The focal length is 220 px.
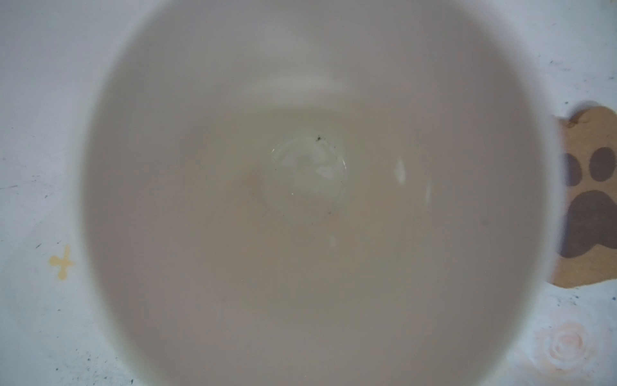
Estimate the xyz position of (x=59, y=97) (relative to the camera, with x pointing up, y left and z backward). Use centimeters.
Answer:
(6.1, 17.9, -16.0)

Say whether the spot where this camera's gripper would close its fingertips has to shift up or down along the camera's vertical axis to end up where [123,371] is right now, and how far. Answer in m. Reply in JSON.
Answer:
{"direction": "down", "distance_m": 0.077}

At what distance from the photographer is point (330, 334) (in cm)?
8.4

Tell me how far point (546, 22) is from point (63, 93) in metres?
0.369

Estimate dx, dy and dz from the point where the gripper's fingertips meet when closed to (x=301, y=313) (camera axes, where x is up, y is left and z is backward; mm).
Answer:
(6, -1, 12)

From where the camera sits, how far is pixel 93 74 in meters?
0.161

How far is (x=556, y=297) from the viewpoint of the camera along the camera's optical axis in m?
0.164

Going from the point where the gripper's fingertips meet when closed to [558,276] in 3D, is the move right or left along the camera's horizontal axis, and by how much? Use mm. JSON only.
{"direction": "right", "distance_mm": 190}

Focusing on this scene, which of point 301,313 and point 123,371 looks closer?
point 301,313

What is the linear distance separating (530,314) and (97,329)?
0.323 m

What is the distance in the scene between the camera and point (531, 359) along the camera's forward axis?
164 mm

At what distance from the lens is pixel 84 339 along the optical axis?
159 millimetres

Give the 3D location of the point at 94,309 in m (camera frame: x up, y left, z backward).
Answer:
(-0.085, 0.151, -0.159)

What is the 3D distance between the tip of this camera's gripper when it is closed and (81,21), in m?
0.241

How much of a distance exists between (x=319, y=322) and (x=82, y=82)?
8.72 inches

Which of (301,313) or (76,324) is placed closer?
(301,313)

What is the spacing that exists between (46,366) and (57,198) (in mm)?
115

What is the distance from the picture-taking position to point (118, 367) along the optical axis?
0.159 m

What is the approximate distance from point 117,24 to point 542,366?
398 mm

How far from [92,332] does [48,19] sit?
21.9cm

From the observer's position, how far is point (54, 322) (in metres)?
0.159

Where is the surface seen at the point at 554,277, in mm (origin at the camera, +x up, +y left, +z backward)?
(-63, -187, -160)

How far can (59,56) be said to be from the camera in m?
0.160

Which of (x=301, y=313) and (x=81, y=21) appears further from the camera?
(x=81, y=21)

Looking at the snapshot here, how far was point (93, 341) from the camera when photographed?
0.159 m
